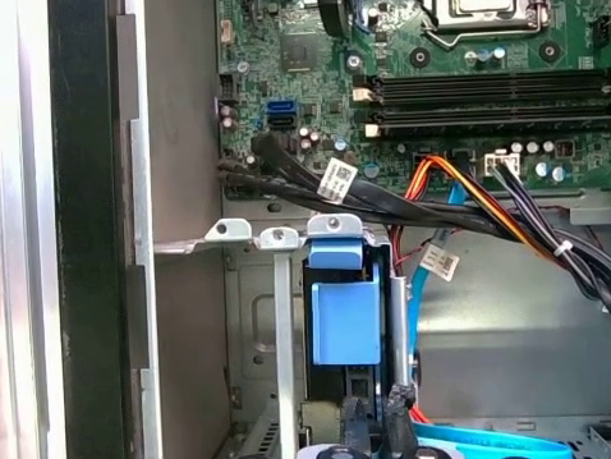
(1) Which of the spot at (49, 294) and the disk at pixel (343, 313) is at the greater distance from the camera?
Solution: the spot at (49, 294)
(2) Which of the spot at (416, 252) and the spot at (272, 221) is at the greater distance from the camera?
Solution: the spot at (272, 221)
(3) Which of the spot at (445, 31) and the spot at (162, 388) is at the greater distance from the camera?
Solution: the spot at (445, 31)
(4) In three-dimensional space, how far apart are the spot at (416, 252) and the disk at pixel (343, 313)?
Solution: 111 millimeters
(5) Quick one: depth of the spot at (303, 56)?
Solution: 300 millimeters
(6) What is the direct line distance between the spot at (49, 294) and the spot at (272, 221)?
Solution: 157 millimeters
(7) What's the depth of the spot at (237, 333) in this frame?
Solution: 321 millimeters
